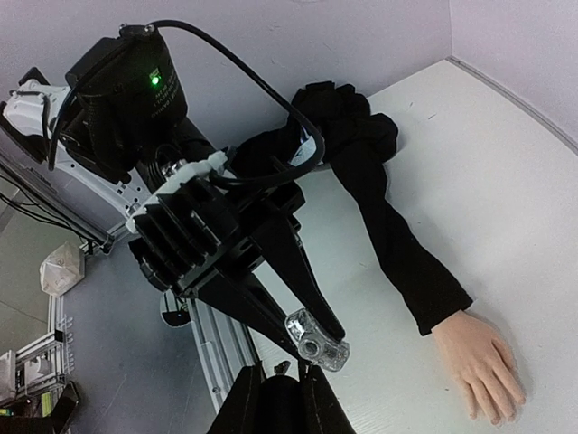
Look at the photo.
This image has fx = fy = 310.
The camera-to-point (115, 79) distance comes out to 0.132 meters.
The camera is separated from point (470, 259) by 0.414 meters.
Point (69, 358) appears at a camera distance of 0.585 meters.
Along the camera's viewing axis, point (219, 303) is 0.162 meters out.
